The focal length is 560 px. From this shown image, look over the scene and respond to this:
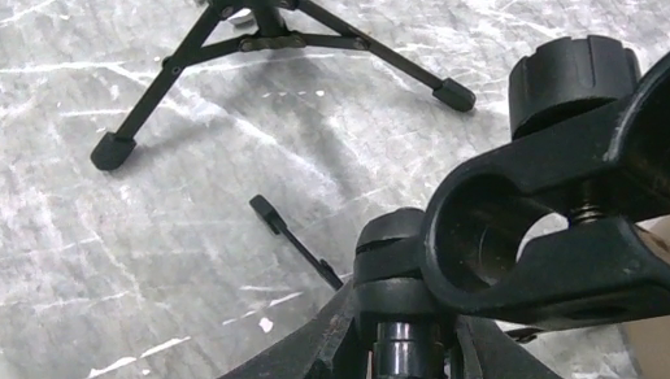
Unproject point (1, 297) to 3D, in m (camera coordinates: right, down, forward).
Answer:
(-0.164, 0.055, 0.308)

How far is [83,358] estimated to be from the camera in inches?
11.50

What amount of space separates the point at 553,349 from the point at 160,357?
192 millimetres

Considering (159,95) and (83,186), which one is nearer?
(159,95)

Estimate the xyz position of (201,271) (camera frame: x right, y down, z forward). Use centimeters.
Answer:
(-6.5, 4.2, 29.8)

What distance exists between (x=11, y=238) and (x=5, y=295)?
30mm

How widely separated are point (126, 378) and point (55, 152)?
0.129 meters

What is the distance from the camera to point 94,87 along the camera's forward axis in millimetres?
342

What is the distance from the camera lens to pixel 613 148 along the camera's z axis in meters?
0.067

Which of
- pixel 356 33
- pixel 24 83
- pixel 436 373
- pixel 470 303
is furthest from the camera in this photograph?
pixel 24 83

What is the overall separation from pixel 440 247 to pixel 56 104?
0.307 m

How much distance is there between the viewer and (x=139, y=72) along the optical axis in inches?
13.43

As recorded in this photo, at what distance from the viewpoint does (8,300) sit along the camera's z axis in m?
0.308

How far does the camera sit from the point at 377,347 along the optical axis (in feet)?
0.370

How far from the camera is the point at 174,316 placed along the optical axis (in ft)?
0.959

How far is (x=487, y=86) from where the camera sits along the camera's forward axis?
0.309 m

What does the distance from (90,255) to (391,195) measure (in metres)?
0.157

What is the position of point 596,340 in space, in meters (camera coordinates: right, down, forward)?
(0.128, 0.074, 0.256)

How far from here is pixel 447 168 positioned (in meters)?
0.297

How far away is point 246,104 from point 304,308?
11.8 cm

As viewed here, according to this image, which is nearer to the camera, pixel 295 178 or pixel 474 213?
pixel 474 213

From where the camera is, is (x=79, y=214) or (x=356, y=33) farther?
(x=79, y=214)

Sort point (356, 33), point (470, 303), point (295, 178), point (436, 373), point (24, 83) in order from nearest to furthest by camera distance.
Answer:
point (470, 303)
point (436, 373)
point (356, 33)
point (295, 178)
point (24, 83)
